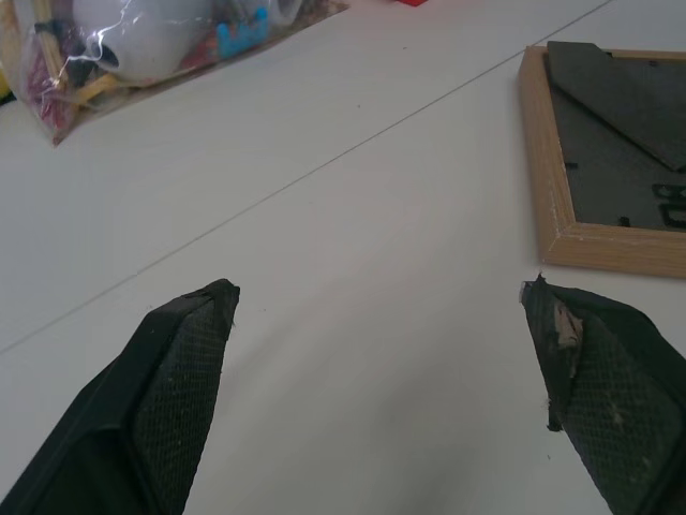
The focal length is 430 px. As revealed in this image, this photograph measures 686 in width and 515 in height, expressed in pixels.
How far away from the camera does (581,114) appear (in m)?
0.24

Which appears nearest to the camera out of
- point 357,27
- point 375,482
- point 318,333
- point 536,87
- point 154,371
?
point 154,371

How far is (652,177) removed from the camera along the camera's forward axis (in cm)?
20.5

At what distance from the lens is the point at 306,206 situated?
0.743ft

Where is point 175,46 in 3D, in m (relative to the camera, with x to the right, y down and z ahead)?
(-0.119, -0.151, 0.297)

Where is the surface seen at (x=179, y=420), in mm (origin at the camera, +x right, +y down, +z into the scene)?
(-27, 27, 70)

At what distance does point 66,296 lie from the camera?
20.1 centimetres

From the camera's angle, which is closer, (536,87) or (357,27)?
(536,87)

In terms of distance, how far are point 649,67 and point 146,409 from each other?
0.34 metres

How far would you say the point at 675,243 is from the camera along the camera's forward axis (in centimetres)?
17.4

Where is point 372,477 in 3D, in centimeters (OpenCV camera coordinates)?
(0.9, 6.8, 13.0)

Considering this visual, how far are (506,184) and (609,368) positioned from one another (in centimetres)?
17.6

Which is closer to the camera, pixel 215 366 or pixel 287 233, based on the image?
pixel 215 366

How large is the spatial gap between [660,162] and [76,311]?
11.62 inches

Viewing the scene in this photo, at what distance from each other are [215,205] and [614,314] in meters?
0.20

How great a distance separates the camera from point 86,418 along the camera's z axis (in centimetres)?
5.7

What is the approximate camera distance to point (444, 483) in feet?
0.40

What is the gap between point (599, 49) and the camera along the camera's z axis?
271 millimetres

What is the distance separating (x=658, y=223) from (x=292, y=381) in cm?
17.4

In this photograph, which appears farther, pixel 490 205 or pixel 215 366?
pixel 490 205

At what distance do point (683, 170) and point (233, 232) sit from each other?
228 millimetres

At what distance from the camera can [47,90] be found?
0.918 feet

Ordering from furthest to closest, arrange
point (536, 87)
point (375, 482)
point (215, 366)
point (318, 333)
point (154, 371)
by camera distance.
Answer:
1. point (536, 87)
2. point (318, 333)
3. point (375, 482)
4. point (215, 366)
5. point (154, 371)
